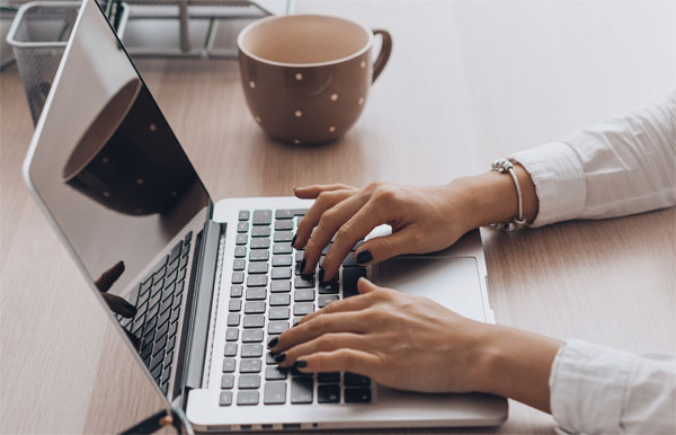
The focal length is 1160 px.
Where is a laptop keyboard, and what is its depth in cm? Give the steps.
Pixel: (274, 314)
Endpoints: (267, 211), (287, 402)
Apparent span = √((287 - 267)² + (402 - 211)²) = 192 px
True span ≈ 25.0 cm
Distance from the camera = focal length · true span / apparent span = 1160 · 25.0 / 192 = 151.0 cm
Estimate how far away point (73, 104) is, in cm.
138.6
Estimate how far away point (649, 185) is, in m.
1.642
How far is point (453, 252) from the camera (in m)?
1.588
